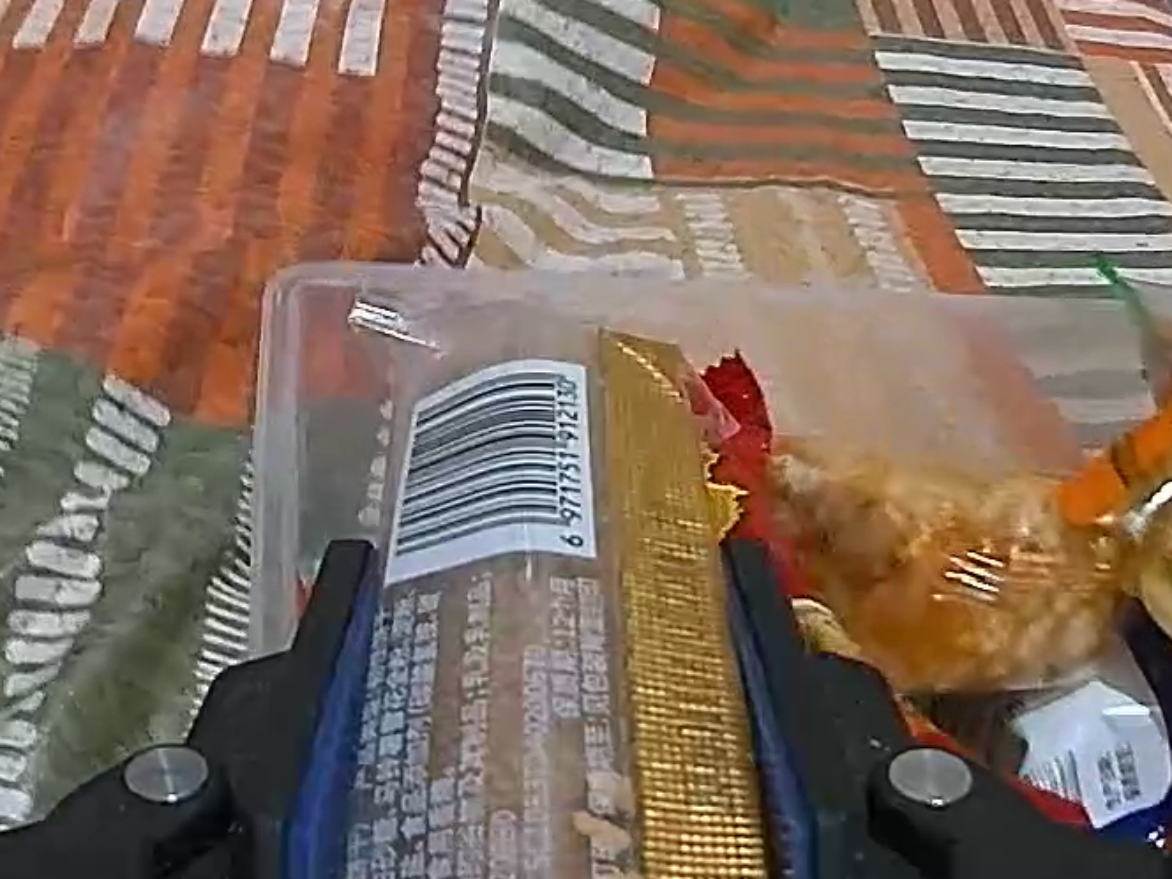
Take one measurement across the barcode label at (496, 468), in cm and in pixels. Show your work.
True size ≈ 2.1 cm
Endpoints: (401, 474), (590, 464)
Size in pixels = √((590 - 401)² + (474 - 464)²) = 189 px
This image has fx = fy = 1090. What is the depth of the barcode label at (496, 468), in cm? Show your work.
Distance from the camera = focal length × true size / size in pixels = 1090 × 2.1 / 189 = 12.1 cm
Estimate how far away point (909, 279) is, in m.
0.38
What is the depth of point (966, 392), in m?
0.19
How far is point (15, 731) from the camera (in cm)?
15.5
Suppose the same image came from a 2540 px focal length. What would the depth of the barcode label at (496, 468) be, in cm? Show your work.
Distance from the camera = focal length × true size / size in pixels = 2540 × 2.1 / 189 = 28.2 cm
